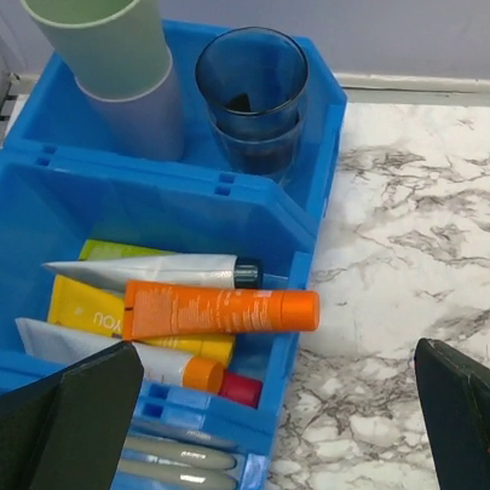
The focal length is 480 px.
### If the robot turns its camera a little to the right, does the orange tube move toward the middle of the view?
no

### Would the mint green cup sit on the right once the photo is rotated through 180 degrees?
yes

### If this photo were flipped upside down, would the orange tube appear below the mint green cup?
no

